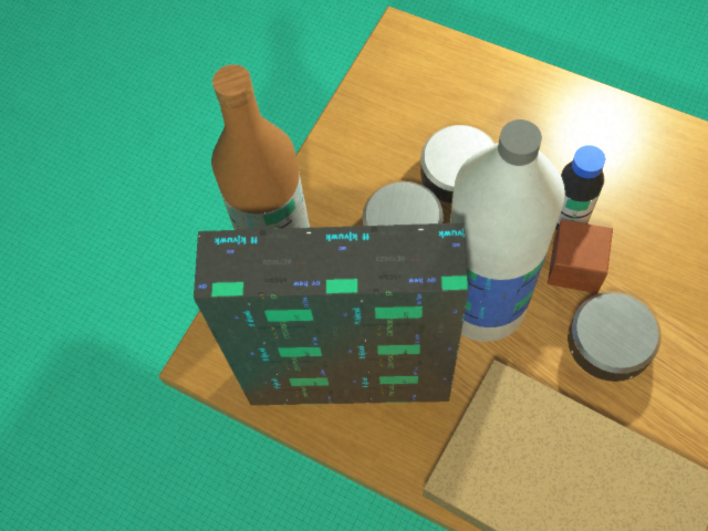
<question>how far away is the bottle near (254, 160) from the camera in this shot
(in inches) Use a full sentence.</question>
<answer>Relative to the camera, the bottle near (254, 160) sits at a depth of 30.1 in.</answer>
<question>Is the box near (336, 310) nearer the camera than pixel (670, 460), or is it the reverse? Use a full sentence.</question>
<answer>Between pixel (670, 460) and the box near (336, 310), the nearer to the camera turns out to be the box near (336, 310).</answer>
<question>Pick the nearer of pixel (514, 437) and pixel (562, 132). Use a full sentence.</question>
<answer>Depth-wise, of pixel (514, 437) and pixel (562, 132), the nearer is pixel (514, 437).</answer>
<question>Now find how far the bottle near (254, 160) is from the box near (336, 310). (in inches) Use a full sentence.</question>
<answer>As the crow flies, the box near (336, 310) to the bottle near (254, 160) is 6.7 in.</answer>
